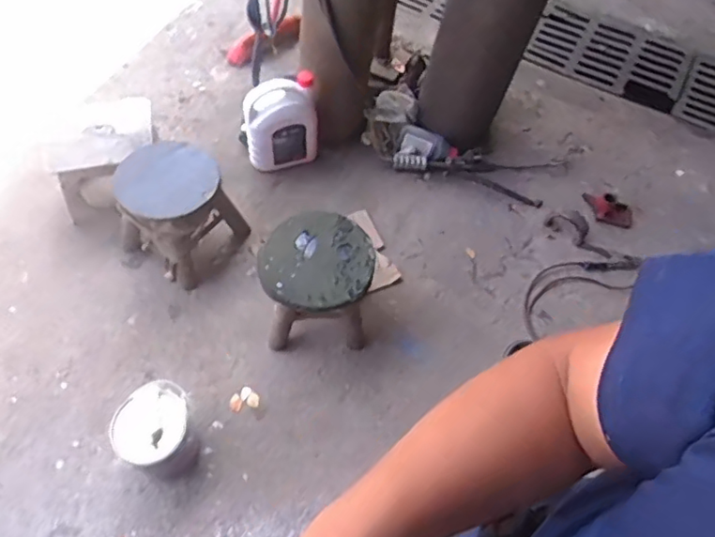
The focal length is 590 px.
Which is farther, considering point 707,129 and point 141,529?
point 707,129

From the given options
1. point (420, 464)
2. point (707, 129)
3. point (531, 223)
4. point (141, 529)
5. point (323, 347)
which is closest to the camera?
point (420, 464)

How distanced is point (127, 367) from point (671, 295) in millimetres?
1433

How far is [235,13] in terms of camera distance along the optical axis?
7.623ft

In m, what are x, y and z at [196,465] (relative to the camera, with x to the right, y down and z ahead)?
(-0.380, 0.464, 1.385)

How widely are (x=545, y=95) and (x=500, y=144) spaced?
35.1cm

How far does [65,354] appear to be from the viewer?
152.2 cm

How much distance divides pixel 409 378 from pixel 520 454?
3.926 ft

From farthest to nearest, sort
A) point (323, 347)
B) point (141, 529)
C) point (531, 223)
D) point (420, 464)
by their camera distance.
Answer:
point (531, 223) > point (323, 347) > point (141, 529) > point (420, 464)

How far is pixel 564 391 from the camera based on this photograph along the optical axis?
1.221 ft

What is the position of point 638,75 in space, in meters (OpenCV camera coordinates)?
(1.175, -0.806, 2.453)

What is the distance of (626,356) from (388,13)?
5.822ft

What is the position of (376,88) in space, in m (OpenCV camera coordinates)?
(0.065, -0.606, 1.980)

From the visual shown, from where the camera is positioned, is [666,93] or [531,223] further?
[666,93]

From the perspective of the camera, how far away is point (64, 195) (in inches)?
66.33

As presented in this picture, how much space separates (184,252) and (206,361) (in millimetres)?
295

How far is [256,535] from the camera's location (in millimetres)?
1309

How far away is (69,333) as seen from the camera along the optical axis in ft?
5.096

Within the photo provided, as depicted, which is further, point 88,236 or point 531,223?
point 531,223

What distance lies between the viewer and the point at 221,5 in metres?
2.355

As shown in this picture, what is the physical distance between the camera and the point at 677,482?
261mm

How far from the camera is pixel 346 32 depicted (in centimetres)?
165.2

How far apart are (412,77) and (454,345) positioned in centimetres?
100.6
